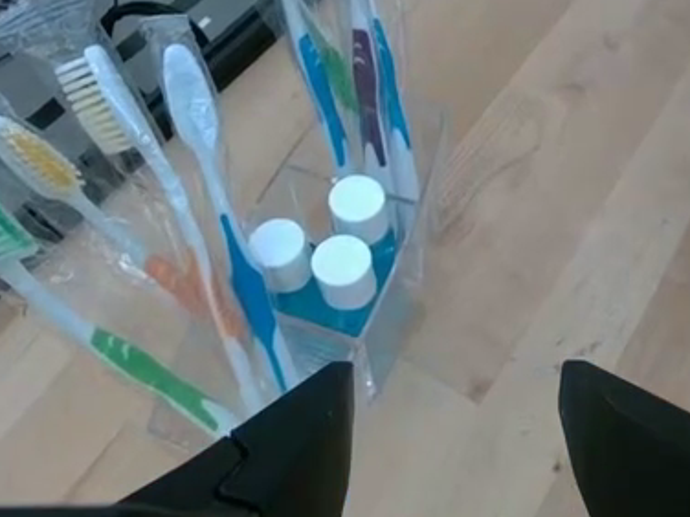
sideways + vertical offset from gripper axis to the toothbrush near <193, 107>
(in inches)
left by 3.0, up by 1.7
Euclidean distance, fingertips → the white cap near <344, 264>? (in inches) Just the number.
4.5
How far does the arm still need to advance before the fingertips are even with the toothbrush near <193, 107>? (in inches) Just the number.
3.8
